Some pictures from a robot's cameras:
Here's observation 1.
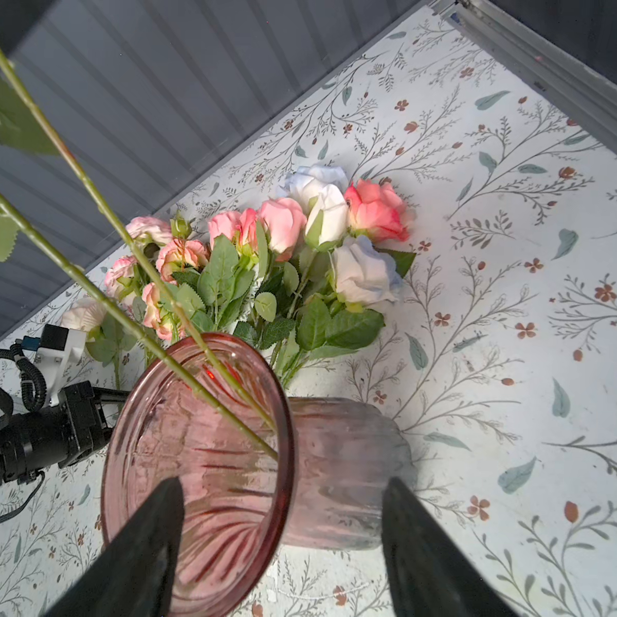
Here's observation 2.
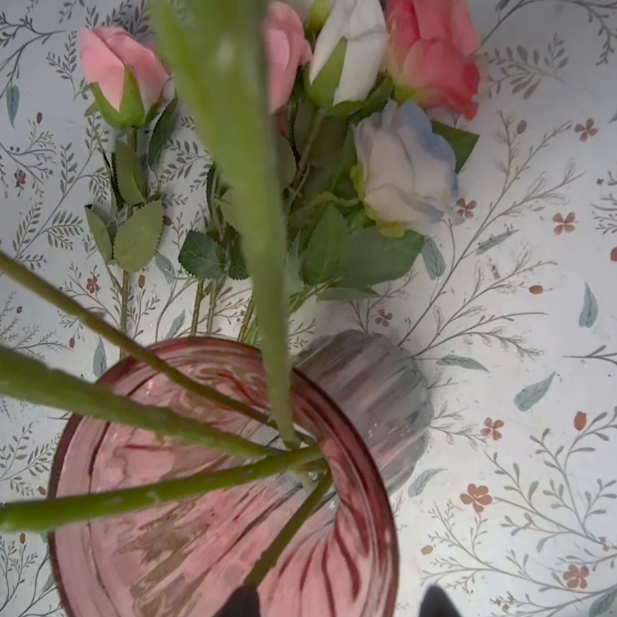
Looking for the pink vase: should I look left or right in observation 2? left
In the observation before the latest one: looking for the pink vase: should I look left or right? left
